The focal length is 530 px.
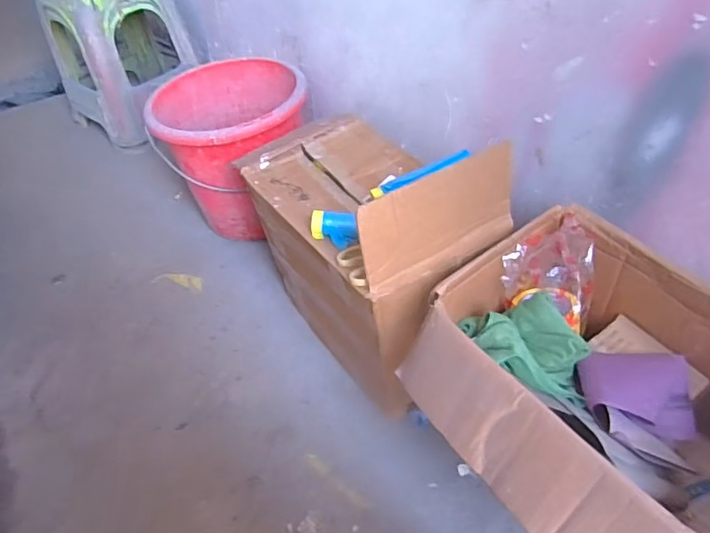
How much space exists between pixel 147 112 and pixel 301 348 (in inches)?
25.27

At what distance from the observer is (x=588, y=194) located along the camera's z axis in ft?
2.687

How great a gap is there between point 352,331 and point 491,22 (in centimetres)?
54.5

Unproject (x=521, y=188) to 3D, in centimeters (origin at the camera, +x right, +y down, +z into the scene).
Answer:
(29.2, -13.7, 93.1)

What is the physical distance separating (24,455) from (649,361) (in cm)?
107.0

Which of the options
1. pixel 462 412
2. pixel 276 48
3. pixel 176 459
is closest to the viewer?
pixel 462 412

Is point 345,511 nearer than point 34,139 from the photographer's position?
Yes

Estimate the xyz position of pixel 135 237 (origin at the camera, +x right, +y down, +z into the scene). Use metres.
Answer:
(-0.608, -0.079, 1.468)

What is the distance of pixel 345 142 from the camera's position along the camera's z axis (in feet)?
3.286

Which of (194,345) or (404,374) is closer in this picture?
(404,374)

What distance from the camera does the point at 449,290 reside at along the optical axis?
72.2 cm

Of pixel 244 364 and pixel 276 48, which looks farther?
pixel 276 48

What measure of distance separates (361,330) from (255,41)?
110.9 cm

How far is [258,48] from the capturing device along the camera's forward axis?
1.595m

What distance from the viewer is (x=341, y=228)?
2.618 feet

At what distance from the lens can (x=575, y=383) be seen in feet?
2.404

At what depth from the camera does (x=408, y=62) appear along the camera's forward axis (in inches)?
41.26

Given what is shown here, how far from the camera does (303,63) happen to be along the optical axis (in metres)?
1.357

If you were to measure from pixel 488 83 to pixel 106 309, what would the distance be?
983 mm

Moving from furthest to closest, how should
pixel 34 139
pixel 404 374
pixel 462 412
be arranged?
pixel 34 139 > pixel 404 374 > pixel 462 412

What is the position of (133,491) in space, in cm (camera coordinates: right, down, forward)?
(-36.9, 37.6, 88.7)

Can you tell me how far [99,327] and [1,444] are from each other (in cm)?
30.1

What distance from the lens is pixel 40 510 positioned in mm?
893
